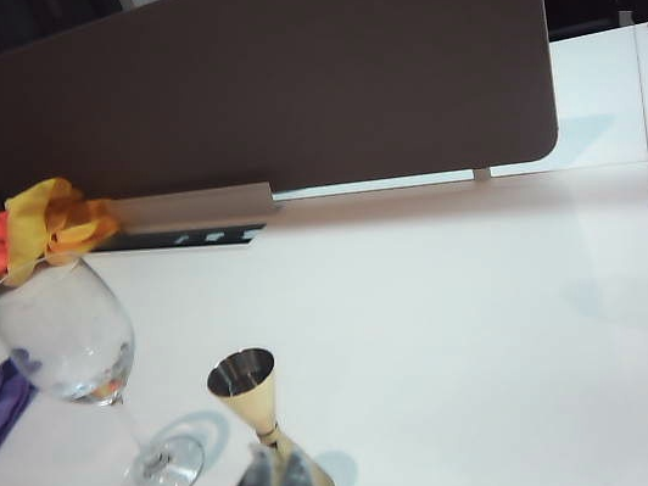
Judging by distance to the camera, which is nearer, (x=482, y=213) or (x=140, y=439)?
(x=140, y=439)

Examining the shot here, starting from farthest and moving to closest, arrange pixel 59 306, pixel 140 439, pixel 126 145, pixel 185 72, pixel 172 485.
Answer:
1. pixel 126 145
2. pixel 185 72
3. pixel 140 439
4. pixel 172 485
5. pixel 59 306

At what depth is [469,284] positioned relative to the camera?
565 mm

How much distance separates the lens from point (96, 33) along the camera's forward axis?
0.860 metres

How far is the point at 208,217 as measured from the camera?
947mm

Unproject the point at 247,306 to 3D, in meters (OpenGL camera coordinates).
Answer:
(-0.090, -0.075, -0.657)

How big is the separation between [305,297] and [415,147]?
278 mm

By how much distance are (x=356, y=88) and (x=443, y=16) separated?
5.78 inches

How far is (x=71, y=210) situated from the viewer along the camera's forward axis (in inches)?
41.87

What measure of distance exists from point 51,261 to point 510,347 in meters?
0.365

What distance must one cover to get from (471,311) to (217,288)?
1.119ft

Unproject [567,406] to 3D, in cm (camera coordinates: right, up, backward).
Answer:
(17.6, -11.8, -40.0)

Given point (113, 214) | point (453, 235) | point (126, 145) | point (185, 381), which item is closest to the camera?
point (185, 381)

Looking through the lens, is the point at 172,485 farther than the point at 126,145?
No

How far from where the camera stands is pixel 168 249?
88.9cm

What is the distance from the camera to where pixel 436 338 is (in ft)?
1.665

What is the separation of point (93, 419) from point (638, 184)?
25.33 inches

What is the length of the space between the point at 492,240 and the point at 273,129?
0.381 m

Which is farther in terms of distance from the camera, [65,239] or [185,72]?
[65,239]

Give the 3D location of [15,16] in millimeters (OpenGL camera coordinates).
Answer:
(-1741, 1278, -3169)

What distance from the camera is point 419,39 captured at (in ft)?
2.234

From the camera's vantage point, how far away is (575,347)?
447 mm

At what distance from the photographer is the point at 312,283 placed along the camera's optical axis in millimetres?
662
